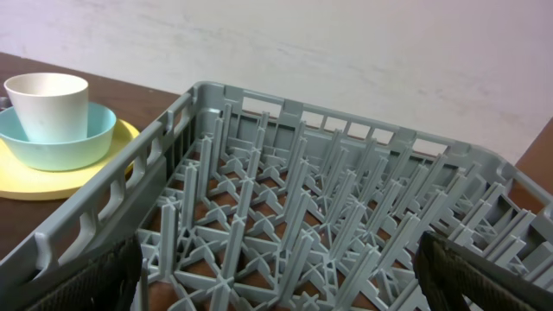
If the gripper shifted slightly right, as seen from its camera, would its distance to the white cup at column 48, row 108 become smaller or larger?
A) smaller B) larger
B
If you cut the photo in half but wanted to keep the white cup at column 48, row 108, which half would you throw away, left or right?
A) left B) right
B
